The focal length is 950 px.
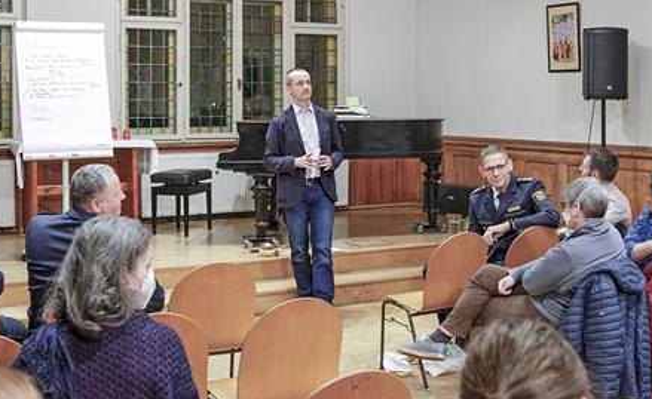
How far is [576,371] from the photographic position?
156 cm

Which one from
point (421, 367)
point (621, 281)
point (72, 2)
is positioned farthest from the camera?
point (72, 2)

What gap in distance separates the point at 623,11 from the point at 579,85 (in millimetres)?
776

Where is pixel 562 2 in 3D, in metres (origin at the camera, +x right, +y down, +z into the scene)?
(2.19, -1.84, 8.79)

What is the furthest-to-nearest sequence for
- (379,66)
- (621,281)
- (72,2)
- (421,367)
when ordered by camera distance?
(379,66)
(72,2)
(421,367)
(621,281)

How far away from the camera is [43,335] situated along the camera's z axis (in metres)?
2.37

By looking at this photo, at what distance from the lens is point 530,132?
9225 mm

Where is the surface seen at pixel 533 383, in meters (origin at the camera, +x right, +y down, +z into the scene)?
(0.33, 0.29, 1.52)

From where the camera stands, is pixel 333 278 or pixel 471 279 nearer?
pixel 471 279

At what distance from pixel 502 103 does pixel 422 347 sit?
5.21 metres

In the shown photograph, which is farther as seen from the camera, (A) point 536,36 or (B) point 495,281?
(A) point 536,36

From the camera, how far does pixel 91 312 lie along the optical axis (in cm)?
229

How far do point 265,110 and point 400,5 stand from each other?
2.06m

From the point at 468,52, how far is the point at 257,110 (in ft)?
7.60

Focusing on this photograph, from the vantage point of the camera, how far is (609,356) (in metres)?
3.95

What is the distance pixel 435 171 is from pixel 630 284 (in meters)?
4.40

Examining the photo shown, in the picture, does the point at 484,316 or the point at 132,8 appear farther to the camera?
the point at 132,8

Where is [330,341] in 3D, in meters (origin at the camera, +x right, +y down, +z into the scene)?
(0.02, 0.51, 3.42)

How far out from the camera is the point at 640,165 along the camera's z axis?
26.5 feet

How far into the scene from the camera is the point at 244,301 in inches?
164

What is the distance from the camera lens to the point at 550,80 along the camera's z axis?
896 centimetres

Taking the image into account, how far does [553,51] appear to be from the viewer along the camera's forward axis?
29.1 ft

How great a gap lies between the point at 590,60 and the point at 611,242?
4.24 metres
